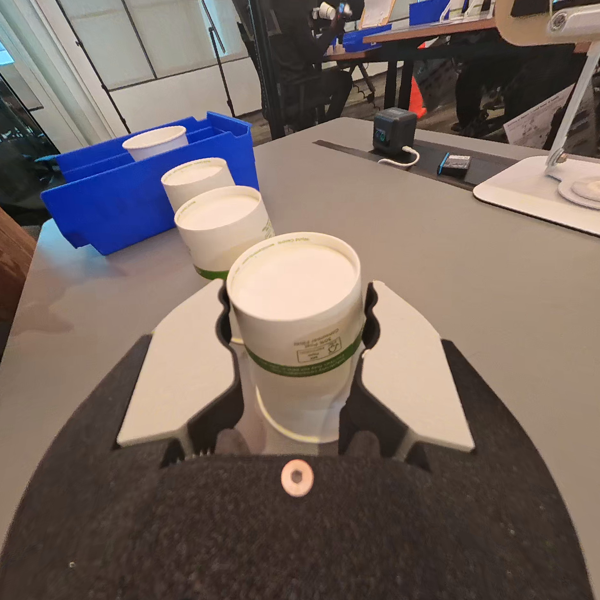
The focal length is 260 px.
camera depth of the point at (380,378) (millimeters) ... 75
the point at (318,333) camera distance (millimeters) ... 107
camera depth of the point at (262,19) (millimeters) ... 943
